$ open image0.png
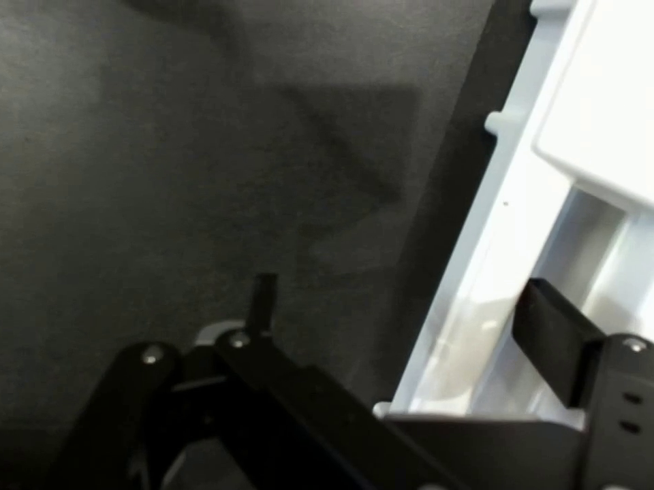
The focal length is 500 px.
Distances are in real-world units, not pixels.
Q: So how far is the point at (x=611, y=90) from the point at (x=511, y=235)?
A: 44 millimeters
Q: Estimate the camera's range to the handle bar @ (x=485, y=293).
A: 150 millimeters
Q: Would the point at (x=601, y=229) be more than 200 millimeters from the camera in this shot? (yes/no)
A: No
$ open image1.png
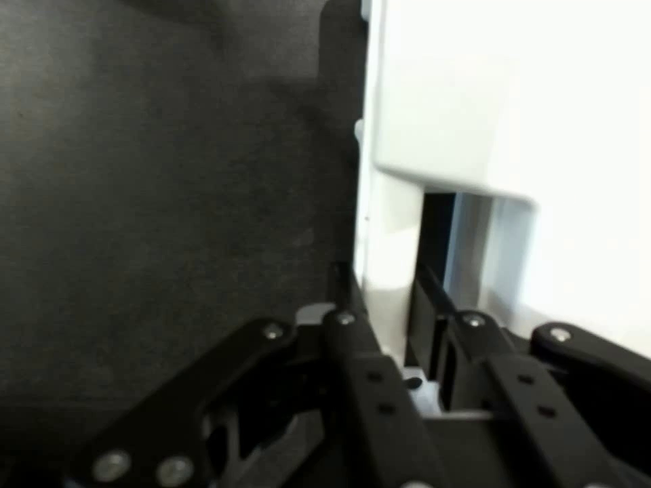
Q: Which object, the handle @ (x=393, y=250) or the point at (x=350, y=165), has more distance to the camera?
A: The point at (x=350, y=165)
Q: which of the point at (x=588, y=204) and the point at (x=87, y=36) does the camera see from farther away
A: The point at (x=87, y=36)
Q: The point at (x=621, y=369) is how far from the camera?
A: 110 millimeters
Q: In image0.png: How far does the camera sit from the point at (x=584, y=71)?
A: 131 millimeters
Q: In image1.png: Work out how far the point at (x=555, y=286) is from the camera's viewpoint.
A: 145 millimeters
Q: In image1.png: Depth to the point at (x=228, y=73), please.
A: 175 millimeters
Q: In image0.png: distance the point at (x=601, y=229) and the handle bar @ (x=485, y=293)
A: 45 millimeters
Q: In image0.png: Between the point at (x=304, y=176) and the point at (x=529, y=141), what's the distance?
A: 81 millimeters
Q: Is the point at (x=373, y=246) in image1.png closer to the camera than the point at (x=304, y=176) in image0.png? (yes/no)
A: Yes
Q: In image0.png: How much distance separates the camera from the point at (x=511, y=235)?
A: 146 millimeters
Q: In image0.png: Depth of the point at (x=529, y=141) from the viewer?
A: 139 millimeters
